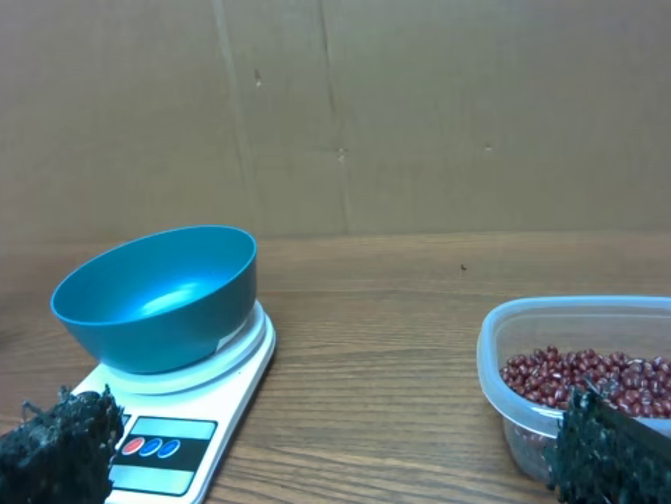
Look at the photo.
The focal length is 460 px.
Suppose the planner flips the frame vertically. Which side, left or right, holds the white scale at <185, 405>?
left

Which border of the frame, left or right, lies nearest the blue bowl at <157, 298>?
left

If only the left half of the picture were kept, would the part of the white scale at <185, 405> be cropped out?
no

